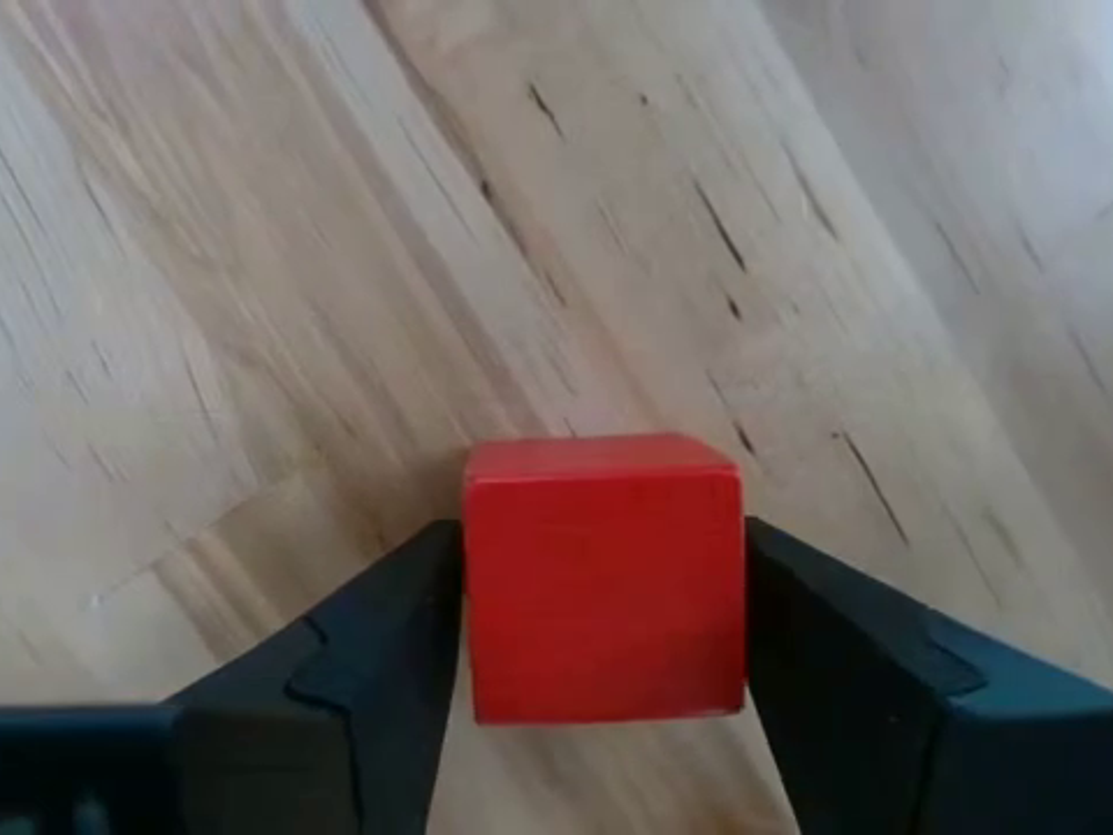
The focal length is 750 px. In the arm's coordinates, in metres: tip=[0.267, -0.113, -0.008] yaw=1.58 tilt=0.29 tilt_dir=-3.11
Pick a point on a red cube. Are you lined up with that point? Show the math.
Red cube: pixel (604, 576)
Where the gripper would land: (603, 548)
Offset right in the picture ≈ -0.002 m
Offset up in the picture ≈ 0.003 m
Picture right, in the arm's axes = (cos(yaw), sin(yaw)) = (cos(1.58), sin(1.58)) = (-0.009, 1.000)
Picture up, in the arm's axes = (-sin(yaw), cos(yaw)) = (-1.000, -0.009)
Move = offset right × picture right + offset up × picture up = -0.002 × (-0.009, 1.000) + 0.003 × (-1.000, -0.009) = (-0.003, -0.002) m
New position = tip + move = (0.267, -0.113) + (-0.003, -0.002) = (0.264, -0.115) m
Distance to move = √((-0.003)² + (-0.002)²) = 0.004 m
Lined up (within 0.02 m)? 0.004 < 0.02, so yes
